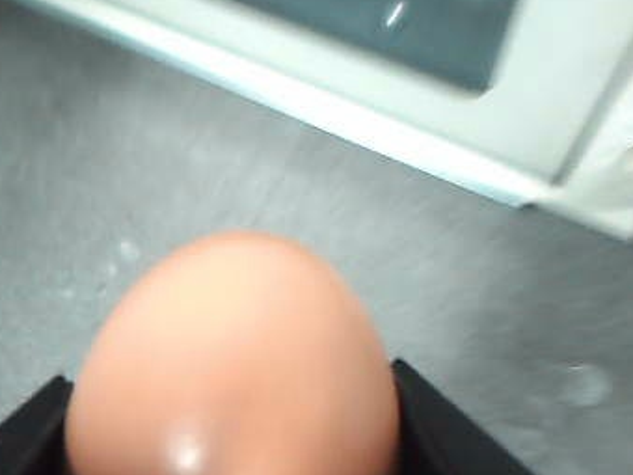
> For this image, determine the depth of pixel (339, 235). Report lengths in centimetres. Digits only.
35.3
> Hey, which is nearer the camera, pixel (524, 49) or the egg @ (228, 427)?
egg @ (228, 427)
> depth of pixel (181, 190)
Report lengths in centimetres. Digits only.
36.0
> i need the depth for pixel (229, 388)
Report lengths in centimetres. Digits only.
9.0
